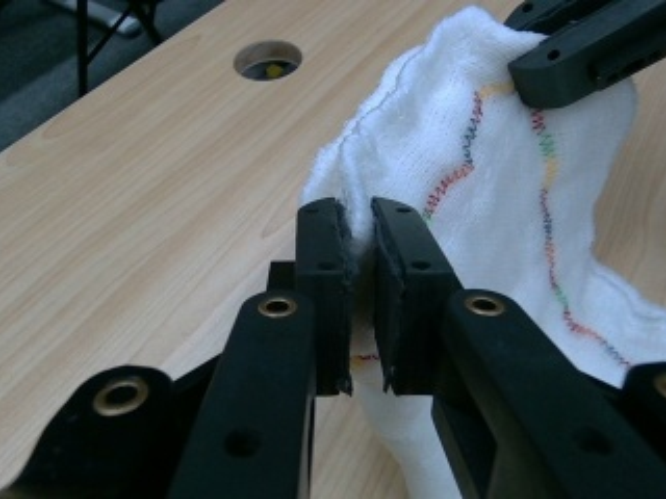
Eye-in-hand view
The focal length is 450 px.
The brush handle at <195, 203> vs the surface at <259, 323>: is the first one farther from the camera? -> I don't see any brush handle in this image.
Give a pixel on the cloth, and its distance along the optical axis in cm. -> <465, 156>, 12.6 cm
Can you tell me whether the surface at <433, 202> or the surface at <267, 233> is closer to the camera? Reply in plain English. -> The nearer one is the surface at <433, 202>.
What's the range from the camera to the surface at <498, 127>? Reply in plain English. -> Roughly 13.7 cm from the viewpoint.
